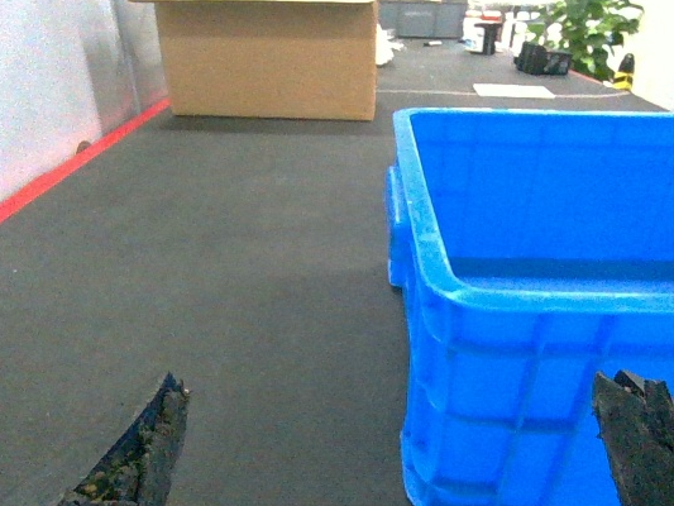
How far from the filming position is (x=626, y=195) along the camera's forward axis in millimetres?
522

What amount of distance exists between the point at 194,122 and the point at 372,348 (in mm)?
894

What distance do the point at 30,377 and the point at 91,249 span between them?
0.773 ft

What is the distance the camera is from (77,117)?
1006 mm

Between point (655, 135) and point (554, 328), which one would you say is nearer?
point (554, 328)

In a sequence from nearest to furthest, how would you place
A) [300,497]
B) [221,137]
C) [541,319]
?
[541,319] < [300,497] < [221,137]

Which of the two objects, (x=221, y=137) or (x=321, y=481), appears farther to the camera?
(x=221, y=137)

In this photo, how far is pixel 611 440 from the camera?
0.316 ft

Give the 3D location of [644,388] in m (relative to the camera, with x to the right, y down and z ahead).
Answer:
(0.055, 0.025, 0.089)

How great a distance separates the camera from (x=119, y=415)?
0.087 metres

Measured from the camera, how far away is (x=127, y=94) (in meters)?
1.215

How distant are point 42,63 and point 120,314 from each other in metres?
0.629

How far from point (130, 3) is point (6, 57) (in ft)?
1.642

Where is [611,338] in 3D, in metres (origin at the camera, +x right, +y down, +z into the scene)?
(0.122, 0.038, 0.221)

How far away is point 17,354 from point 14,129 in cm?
52.8

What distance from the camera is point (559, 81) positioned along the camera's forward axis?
1.687 meters

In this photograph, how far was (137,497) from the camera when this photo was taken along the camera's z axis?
7.5cm

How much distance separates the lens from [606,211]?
53.1 cm

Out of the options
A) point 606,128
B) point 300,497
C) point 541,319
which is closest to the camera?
point 541,319

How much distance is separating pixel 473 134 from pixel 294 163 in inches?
18.21

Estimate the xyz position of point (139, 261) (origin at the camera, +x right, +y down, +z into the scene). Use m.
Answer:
(-0.228, 0.010, 0.598)

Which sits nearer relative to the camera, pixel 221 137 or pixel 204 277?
pixel 204 277

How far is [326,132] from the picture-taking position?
3.584 feet
